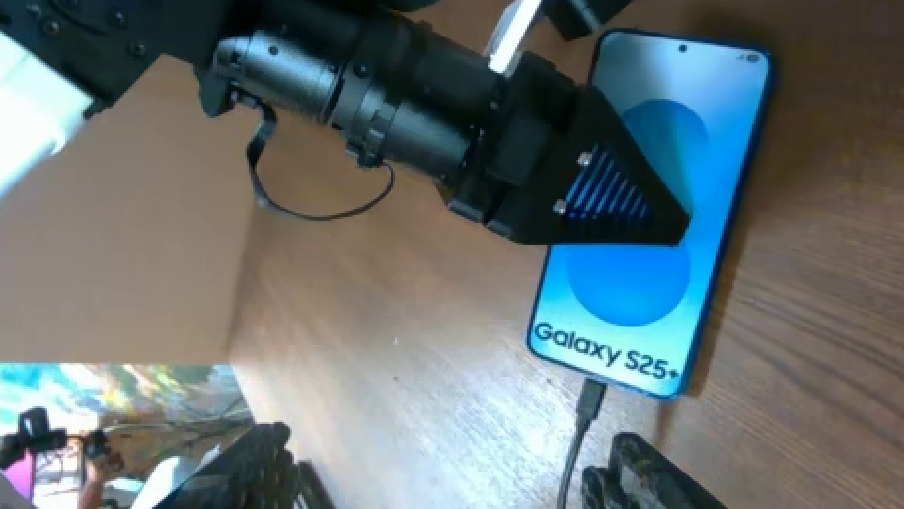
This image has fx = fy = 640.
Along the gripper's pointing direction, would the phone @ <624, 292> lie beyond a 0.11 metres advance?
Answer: Yep.
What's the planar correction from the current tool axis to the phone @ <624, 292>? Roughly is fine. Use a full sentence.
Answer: The gripper should go 0.08 metres to the right and 0.08 metres down.
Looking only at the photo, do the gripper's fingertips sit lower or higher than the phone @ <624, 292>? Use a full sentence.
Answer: The gripper's fingertips are lower in the photo.
